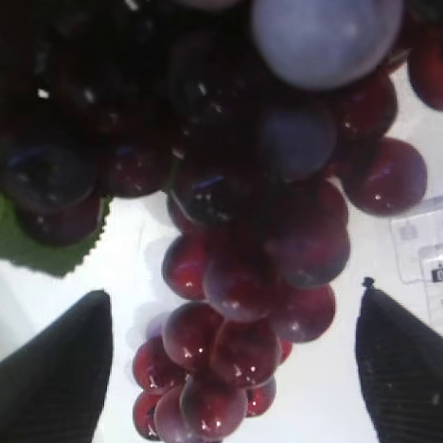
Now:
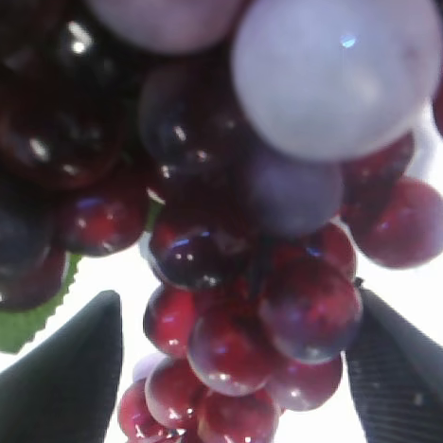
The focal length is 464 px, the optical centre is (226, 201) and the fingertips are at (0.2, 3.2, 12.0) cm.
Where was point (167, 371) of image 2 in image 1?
[181, 315]
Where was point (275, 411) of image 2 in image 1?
[277, 347]
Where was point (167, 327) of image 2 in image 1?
[183, 272]
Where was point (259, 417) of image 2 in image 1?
[263, 350]
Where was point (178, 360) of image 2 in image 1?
[192, 303]
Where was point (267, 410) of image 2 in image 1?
[269, 343]
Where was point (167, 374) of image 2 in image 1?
[181, 318]
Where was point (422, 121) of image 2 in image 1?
[402, 85]
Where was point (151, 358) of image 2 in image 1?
[162, 315]
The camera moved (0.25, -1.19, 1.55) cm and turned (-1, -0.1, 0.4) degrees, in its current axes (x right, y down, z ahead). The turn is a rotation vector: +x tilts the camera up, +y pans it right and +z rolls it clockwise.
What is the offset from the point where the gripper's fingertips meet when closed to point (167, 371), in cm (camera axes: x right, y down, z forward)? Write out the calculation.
Same point in image 1: (181, 315)
Lens distortion: small
With the camera's turn undone = (181, 315) rotated by (1, 0.1, -0.4) degrees = (183, 307)
Shift in y = 307 - 371 = -64 px
Pixels from centre = 307 - 201 = 106 px
Depth = (focal length × move down - pixels from centre × move ahead) / shift = (464 × (-1.19) - 106 × 1.55) / (-64) = (-552.16 - 164.3) / (-64) = -716.46 / (-64) = 11.2 cm
Right of the camera = (x - centre x) × depth / focal length = (167 - 226) × 11.2 / 464 = -1.4 cm
Down from the camera = (y - centre y) × depth / focal length = (371 - 201) × 11.2 / 464 = 4.1 cm
From the fingertips = (right, down, depth) - fingertips = (-1.4, 4.1, 11.2) - (0.2, 3.2, 12.0) = (-1.6, 0.9, -0.8) cm
Between the fingers? yes
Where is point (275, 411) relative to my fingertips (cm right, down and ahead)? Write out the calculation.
Same point in image 1: (277, 347)
Lens distortion: small
With the camera's turn undone = (277, 347) rotated by (1, 0.1, -0.4) degrees = (279, 338)
Shift in y = 338 - 411 = -73 px
Pixels from centre = 338 - 201 = 137 px
Depth = (focal length × move down - pixels from centre × move ahead) / shift = (464 × (-1.19) - 137 × 1.55) / (-73) = (-552.16 - 212.35) / (-73) = -764.51 / (-73) = 10.5 cm
Right of the camera = (x - centre x) × depth / focal length = (275 - 226) × 10.5 / 464 = 1.1 cm
Down from the camera = (y - centre y) × depth / focal length = (411 - 201) × 10.5 / 464 = 4.8 cm
From the fingertips = (right, down, depth) - fingertips = (1.1, 4.8, 10.5) - (0.2, 3.2, 12.0) = (0.9, 1.6, -1.5) cm
Between the fingers? yes
